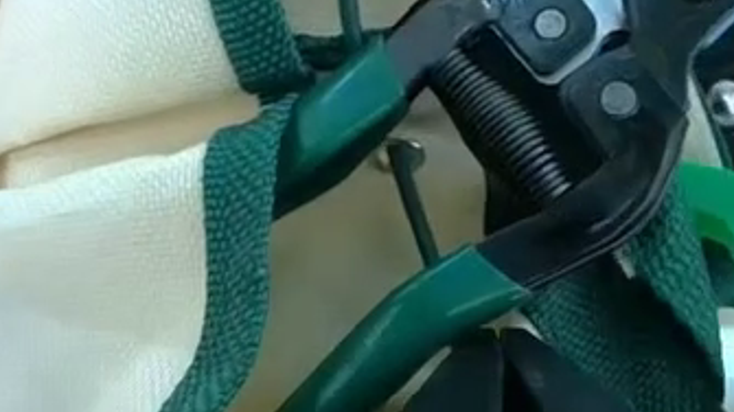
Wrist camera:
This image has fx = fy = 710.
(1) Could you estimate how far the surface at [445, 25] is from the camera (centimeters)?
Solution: 11.8 cm
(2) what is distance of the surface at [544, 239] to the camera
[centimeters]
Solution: 10.2 cm
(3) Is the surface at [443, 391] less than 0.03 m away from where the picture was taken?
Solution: No
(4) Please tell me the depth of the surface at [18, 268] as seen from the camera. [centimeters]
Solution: 11.7 cm
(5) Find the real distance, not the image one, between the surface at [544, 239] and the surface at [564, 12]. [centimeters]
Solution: 4.0 cm
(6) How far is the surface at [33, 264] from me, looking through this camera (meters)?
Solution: 0.116 m
